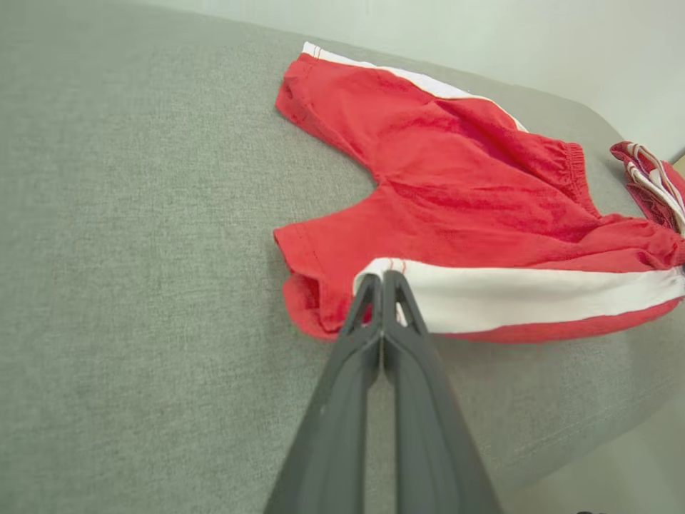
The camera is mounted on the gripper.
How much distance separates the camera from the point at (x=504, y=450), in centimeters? That's 18.8cm.
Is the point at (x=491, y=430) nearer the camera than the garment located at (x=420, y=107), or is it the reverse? The point at (x=491, y=430), by the look of it.
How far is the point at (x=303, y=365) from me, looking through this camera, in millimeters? The depth is 173mm.
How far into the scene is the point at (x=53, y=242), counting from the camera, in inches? Maybe 6.9in.
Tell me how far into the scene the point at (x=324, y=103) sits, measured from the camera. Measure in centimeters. 28.0cm, roughly.
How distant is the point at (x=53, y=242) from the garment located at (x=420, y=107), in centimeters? About 27.8cm apart.
